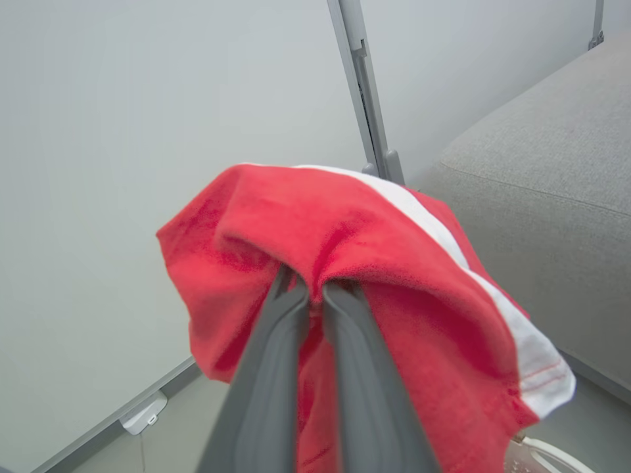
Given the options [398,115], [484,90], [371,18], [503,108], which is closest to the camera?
[503,108]

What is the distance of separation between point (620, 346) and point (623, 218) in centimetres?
15.2

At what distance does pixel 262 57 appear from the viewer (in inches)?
21.98

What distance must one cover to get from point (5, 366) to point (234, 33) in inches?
25.96

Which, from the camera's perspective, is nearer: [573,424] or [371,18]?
[573,424]

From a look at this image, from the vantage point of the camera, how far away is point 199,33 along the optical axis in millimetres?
495

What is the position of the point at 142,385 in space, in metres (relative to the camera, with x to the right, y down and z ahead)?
(-0.349, 0.302, 0.662)

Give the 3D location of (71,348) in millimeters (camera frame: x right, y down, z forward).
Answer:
(-422, 195, 563)

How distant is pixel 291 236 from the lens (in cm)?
9.1

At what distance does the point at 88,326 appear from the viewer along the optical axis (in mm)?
565

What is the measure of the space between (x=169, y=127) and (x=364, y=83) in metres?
0.417

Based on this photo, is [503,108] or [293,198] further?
[503,108]

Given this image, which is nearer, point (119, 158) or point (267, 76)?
point (119, 158)

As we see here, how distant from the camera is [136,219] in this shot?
54.6 centimetres

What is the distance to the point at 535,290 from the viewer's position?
407 mm

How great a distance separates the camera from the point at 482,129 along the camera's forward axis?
1.645ft

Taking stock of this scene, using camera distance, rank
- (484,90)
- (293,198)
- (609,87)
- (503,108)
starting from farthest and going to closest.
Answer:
(484,90)
(503,108)
(609,87)
(293,198)

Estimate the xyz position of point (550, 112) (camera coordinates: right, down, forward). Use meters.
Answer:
(0.344, -0.182, 0.446)

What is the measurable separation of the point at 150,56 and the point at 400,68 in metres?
0.520

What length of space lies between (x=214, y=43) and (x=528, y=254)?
55.8cm

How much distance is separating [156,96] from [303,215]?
515 mm

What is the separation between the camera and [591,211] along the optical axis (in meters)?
0.323

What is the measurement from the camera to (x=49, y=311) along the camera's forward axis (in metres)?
0.524
